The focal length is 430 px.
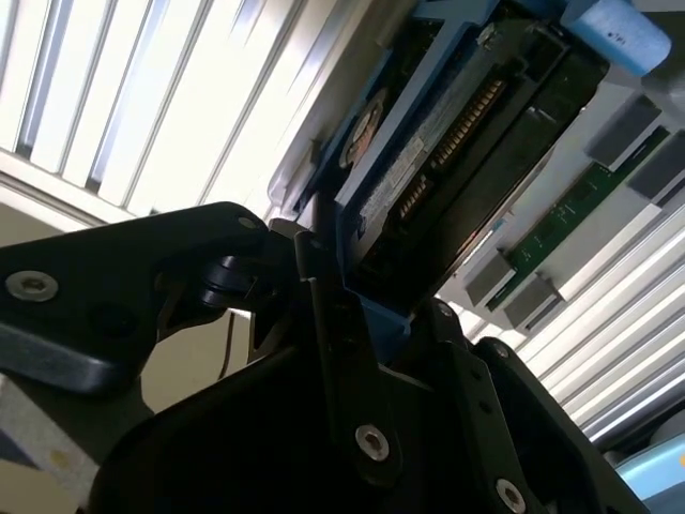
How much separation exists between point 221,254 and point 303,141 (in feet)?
0.505

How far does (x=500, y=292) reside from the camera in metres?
0.263

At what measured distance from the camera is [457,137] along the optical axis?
0.105m

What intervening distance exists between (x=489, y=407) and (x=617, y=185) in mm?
190

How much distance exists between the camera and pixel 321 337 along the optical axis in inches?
3.25

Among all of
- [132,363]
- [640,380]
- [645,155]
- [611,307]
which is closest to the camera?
[132,363]

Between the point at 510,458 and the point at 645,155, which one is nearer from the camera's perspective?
the point at 510,458

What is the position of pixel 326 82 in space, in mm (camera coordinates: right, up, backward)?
(-7, 91, -224)

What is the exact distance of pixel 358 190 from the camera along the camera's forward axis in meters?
0.144

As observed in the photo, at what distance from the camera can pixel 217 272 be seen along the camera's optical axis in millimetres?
100

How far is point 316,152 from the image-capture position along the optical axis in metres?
0.227

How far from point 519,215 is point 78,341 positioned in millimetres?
249

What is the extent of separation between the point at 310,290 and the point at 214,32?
0.181 metres

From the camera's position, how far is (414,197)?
0.113 m

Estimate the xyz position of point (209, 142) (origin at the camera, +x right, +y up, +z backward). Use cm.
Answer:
(-7.6, 6.5, -24.6)

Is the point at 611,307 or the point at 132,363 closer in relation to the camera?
the point at 132,363

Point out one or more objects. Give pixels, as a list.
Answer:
- disk [428, 150]

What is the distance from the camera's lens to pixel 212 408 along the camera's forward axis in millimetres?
68
